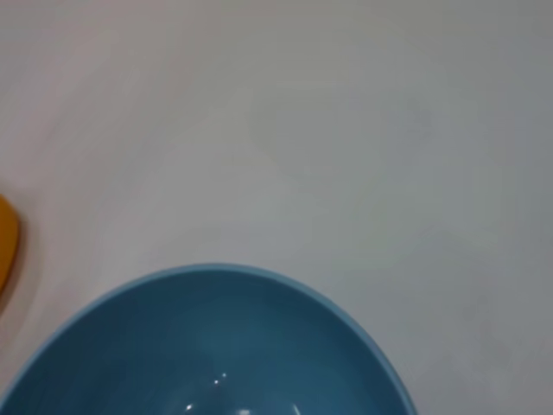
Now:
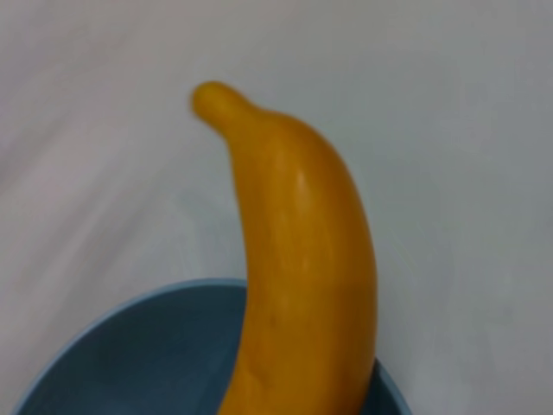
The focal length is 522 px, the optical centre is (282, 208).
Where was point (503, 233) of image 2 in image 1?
[363, 210]
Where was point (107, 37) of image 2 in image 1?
[15, 52]
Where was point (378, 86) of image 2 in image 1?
[260, 86]
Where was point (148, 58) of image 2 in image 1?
[51, 69]
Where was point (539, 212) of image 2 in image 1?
[396, 189]
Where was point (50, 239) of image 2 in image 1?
out of view
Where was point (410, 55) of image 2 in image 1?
[291, 58]
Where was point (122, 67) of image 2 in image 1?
[26, 78]
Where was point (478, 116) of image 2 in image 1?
[347, 108]
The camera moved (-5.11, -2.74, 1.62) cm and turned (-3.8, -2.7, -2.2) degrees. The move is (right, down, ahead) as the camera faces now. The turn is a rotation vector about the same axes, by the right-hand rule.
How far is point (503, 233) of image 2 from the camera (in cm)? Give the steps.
Same point in image 1: (363, 210)
Lens distortion: small
Corrected for the turn = (363, 210) rotated by (3.8, 2.7, 2.2) degrees = (389, 179)
Parallax in x = 389 - 503 = -114 px
Pixels from centre = 389 - 282 = 107 px
Depth = (focal length · move right - pixels from centre · move ahead) / parallax = (522 · (-5.11) - 107 · 1.62) / (-114) = (-2667.42 - 173.34) / (-114) = -2840.76 / (-114) = 24.9 cm
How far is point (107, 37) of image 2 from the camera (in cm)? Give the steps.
Same point in image 1: (15, 52)
Lens distortion: small
Corrected for the turn = (15, 52) rotated by (3.8, 2.7, 2.2) degrees = (46, 8)
Parallax in x = 46 - 107 = -61 px
Pixels from centre = 46 - 282 = -236 px
Depth = (focal length · move right - pixels from centre · move ahead) / parallax = (522 · (-5.11) - (-236) · 1.62) / (-61) = (-2667.42 - (-382.32)) / (-61) = -2285.1 / (-61) = 37.5 cm
